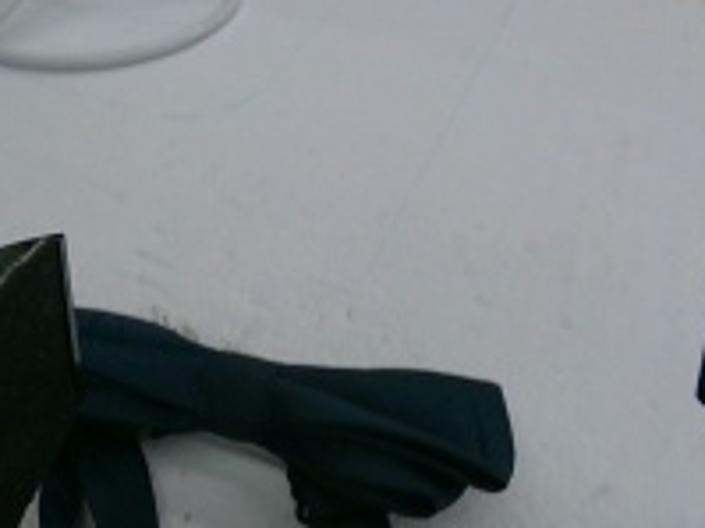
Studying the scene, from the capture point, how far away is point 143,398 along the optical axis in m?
0.17

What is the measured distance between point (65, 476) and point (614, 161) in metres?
0.21

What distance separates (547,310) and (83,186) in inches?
6.03

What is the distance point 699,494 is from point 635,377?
0.03 m

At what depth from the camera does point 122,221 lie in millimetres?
240

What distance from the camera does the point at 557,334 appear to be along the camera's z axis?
0.22 meters

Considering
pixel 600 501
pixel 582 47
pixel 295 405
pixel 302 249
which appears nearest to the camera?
pixel 295 405

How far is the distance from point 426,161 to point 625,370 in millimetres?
100

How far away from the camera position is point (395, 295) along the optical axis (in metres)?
0.23

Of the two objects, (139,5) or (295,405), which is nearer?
(295,405)

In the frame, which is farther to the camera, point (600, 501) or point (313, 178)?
point (313, 178)

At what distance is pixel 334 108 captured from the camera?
0.954 feet

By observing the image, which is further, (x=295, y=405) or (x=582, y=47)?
(x=582, y=47)

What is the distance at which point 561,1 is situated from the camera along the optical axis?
36.3cm

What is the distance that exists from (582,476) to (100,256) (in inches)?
5.78

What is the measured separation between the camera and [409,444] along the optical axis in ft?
0.50

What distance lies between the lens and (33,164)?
258 millimetres

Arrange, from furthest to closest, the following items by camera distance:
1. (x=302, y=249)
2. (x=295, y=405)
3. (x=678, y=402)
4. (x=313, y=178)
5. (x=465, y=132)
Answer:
1. (x=465, y=132)
2. (x=313, y=178)
3. (x=302, y=249)
4. (x=678, y=402)
5. (x=295, y=405)

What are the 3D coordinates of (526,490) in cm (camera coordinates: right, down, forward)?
(4.1, 5.4, 18.6)

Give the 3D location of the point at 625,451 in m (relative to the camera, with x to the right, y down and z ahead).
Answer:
(0.067, 0.046, 0.196)

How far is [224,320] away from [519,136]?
13.5cm

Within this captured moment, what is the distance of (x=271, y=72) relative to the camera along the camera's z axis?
30.7 centimetres

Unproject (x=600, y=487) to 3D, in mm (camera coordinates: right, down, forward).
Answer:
(59, 53, 189)
